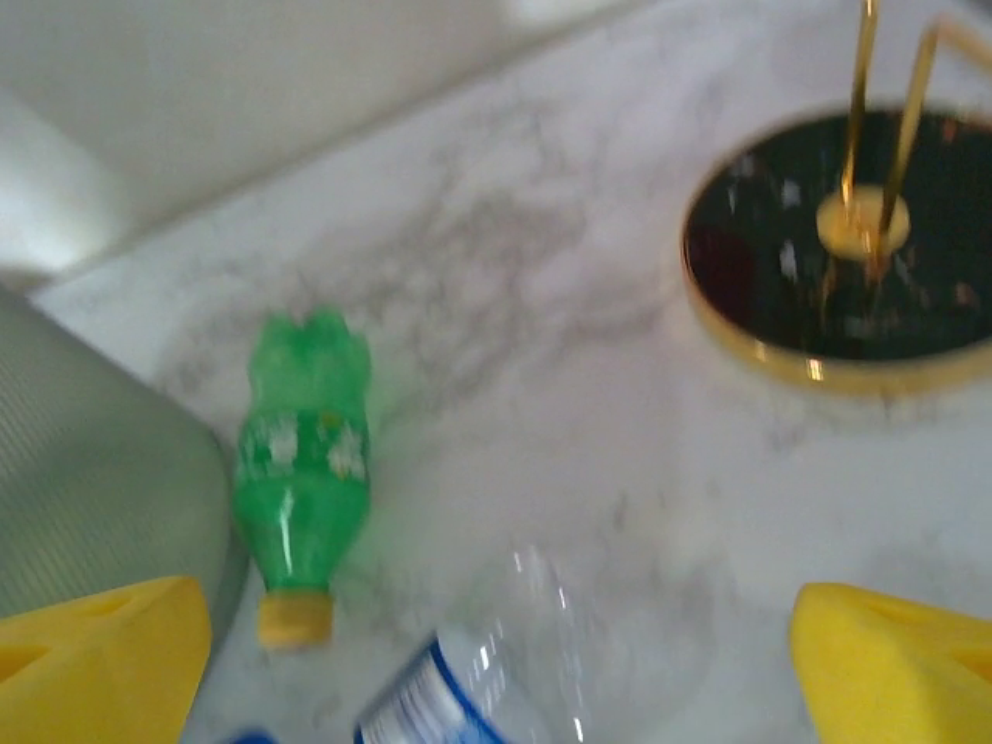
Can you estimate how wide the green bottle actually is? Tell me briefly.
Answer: Around 0.056 m across.
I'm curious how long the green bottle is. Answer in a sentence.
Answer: My estimate is 0.149 m.
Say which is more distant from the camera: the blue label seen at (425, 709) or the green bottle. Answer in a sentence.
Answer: The green bottle is further away.
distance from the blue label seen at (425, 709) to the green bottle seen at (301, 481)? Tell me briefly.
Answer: About 0.108 m.
